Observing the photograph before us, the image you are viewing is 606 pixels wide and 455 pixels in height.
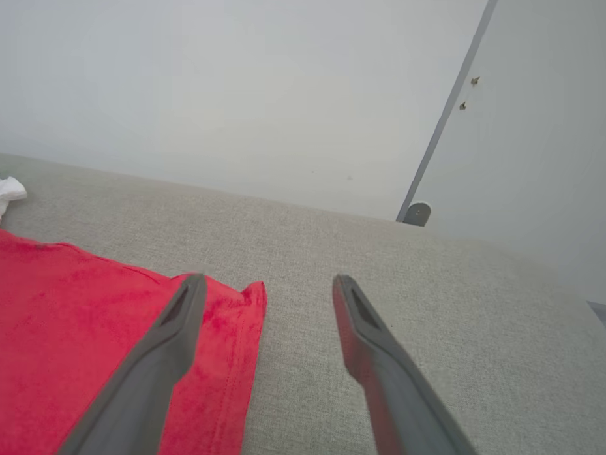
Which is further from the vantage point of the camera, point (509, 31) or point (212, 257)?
point (509, 31)

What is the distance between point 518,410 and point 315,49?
17.67 inches

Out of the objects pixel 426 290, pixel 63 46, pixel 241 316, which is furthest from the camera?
pixel 63 46

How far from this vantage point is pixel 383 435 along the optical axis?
0.220 ft

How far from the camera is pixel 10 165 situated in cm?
37.4

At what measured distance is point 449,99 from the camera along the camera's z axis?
0.513 m

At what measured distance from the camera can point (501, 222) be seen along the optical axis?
0.704m

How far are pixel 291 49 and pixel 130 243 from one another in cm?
34.5

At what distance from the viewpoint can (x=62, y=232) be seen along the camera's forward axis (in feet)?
0.916

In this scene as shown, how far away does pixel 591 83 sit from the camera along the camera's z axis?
525mm

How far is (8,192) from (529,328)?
0.501m

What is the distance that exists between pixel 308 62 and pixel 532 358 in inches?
16.67

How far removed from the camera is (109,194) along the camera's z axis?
342 millimetres

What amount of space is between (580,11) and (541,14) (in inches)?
2.08

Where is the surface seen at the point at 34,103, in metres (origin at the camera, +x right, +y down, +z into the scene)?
(-0.483, -0.225, 0.517)

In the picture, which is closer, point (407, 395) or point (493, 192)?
point (407, 395)

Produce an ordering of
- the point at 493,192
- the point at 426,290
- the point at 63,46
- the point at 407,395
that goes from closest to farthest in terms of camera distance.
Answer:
1. the point at 407,395
2. the point at 426,290
3. the point at 63,46
4. the point at 493,192

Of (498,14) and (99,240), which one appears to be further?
(498,14)

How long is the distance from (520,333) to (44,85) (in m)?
0.742

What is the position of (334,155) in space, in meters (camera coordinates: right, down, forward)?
(0.052, -0.119, 0.543)

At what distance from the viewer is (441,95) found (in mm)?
475

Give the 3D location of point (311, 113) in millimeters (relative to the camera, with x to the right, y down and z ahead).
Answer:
(12, -176, 503)

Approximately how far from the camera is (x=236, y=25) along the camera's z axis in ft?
1.424
